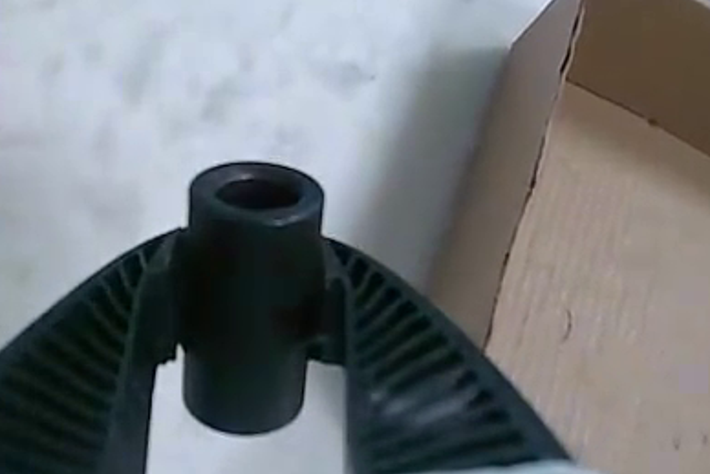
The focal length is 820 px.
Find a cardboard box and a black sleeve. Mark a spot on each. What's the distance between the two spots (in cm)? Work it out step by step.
Cardboard box: at (670, 242), depth ≈ 25.2 cm
Black sleeve: at (253, 306), depth ≈ 11.6 cm
Gap in the image plane ≈ 12.2 cm
Depth gap = 25.2 − 11.6 = 13.6 cm
Straight-line distance = √(gap in the image plane² + depth gap²) = √(12.2² + 13.6²) = 18.3 cm
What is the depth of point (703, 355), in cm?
23.5
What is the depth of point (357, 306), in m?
0.111
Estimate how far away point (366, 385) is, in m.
0.095
